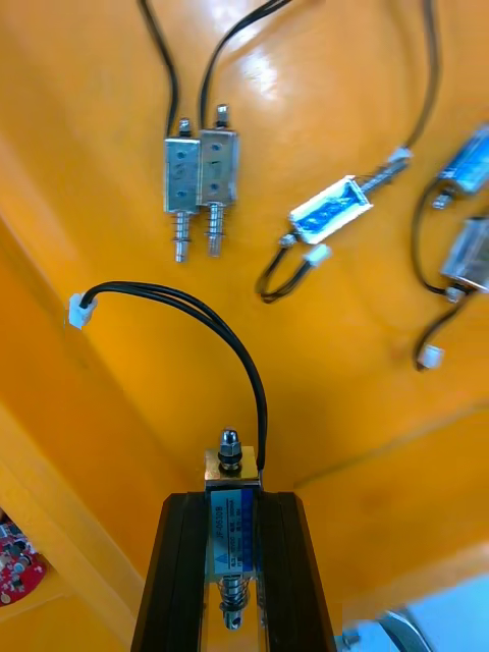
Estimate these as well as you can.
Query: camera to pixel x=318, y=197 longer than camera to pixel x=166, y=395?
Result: No
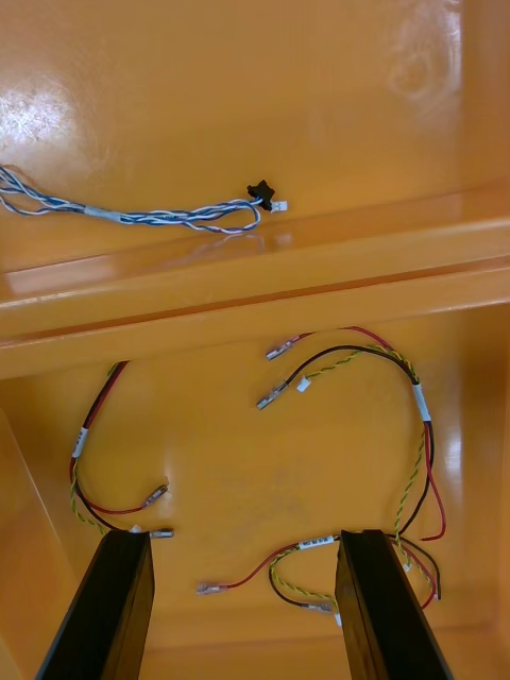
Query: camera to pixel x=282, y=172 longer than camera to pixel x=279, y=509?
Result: No
